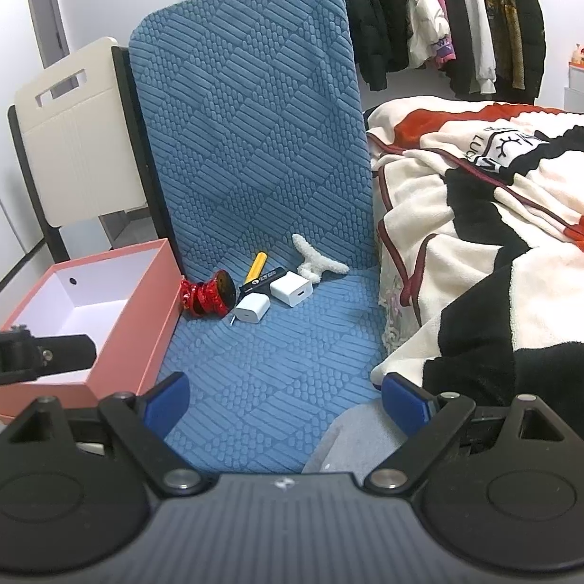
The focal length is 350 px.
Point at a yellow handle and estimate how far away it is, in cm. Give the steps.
Position in the image: (260, 257)
Edges: (250, 281), (264, 252)
Apparent size = √((264 - 250)² + (281 - 252)²) = 32 px
True size ≈ 5.6 cm
Depth = focal length × true size / apparent size = 350 × 5.6 / 32 = 61.2 cm
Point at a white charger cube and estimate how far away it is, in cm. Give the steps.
Position in the image: (292, 287)
Edges: (277, 298), (306, 279)
Apparent size = √((306 - 277)² + (298 - 279)²) = 35 px
True size ≈ 5.3 cm
Depth = focal length × true size / apparent size = 350 × 5.3 / 35 = 53.0 cm
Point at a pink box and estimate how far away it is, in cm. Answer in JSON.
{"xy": [110, 283], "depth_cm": 61.2}
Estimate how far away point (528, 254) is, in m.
0.222
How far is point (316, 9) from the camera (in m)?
0.344
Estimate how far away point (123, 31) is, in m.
1.179
